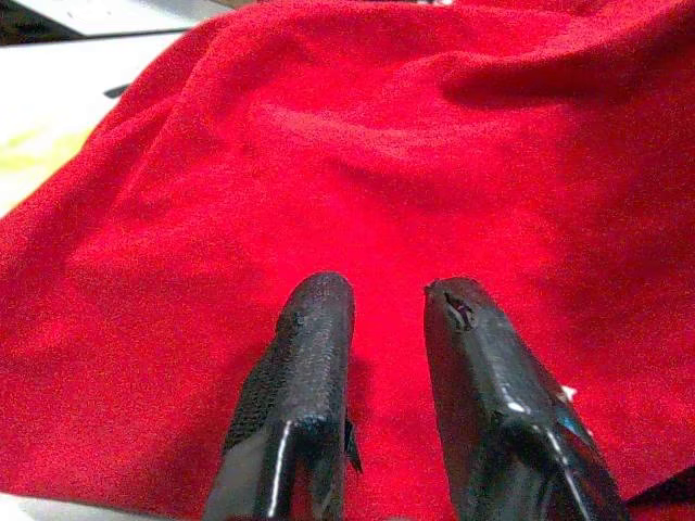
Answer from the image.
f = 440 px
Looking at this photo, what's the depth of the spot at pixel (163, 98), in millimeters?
167 mm.
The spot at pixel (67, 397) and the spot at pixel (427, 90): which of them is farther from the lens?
The spot at pixel (427, 90).
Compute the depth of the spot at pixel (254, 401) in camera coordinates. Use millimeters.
61 mm.
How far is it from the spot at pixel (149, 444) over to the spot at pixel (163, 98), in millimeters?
124 mm.
